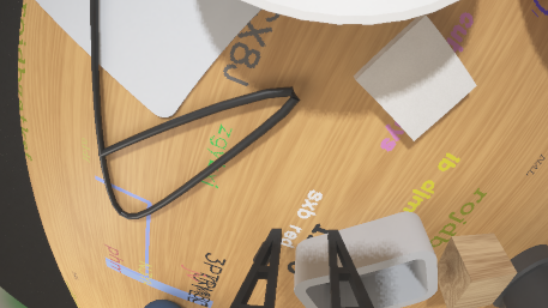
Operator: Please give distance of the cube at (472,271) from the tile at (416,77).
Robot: approx 13.9 cm
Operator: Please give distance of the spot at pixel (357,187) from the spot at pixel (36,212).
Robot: approx 185.2 cm
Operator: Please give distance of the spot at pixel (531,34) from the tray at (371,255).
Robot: approx 16.7 cm
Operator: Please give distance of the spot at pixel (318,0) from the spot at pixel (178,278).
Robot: approx 24.9 cm
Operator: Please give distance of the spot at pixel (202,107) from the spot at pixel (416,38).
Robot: approx 11.4 cm
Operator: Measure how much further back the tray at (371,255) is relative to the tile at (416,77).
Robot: 3.3 cm, approximately.
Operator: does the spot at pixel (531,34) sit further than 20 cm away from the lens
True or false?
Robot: false
